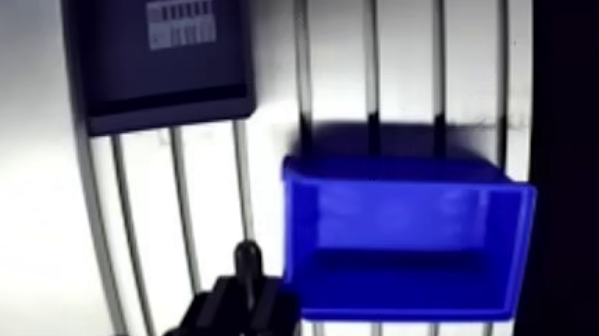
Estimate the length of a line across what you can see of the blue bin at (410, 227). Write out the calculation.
Actual size ≈ 17.2 cm
Opposite edges: (287, 238), (529, 241)
Size in the image = √((529 − 287)² + (241 − 238)²) = 242 px
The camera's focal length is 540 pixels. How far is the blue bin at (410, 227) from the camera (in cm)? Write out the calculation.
Distance from the camera = focal length × actual size ÷ size in the image = 540 × 17.2 ÷ 242 = 38.4 cm
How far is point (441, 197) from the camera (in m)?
0.413
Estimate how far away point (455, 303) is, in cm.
38.1
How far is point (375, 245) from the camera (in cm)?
42.4
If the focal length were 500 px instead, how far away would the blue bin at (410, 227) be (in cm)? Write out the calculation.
Distance from the camera = focal length × actual size ÷ size in the image = 500 × 17.2 ÷ 242 = 35.5 cm
